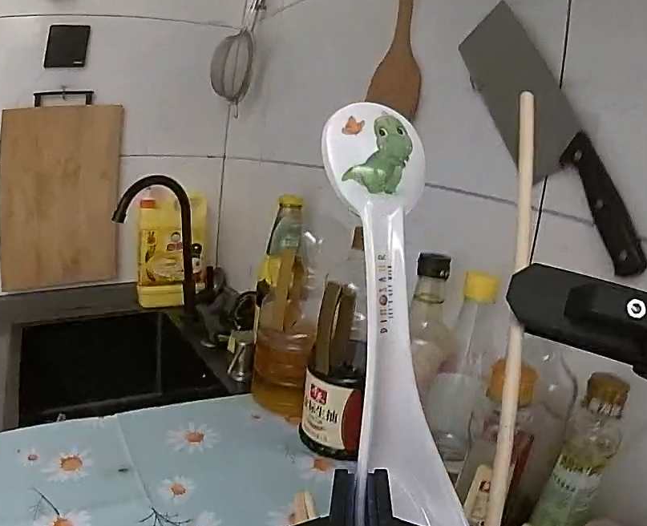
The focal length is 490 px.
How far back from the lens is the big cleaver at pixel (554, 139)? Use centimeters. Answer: 39.3 cm
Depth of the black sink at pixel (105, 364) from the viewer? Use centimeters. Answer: 94.1 cm
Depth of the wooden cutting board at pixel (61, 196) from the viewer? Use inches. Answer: 35.5 in
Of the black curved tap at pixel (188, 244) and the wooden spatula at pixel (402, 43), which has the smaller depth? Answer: the wooden spatula
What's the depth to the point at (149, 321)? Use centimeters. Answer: 98.5 cm
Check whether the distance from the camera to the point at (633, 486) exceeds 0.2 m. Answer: yes
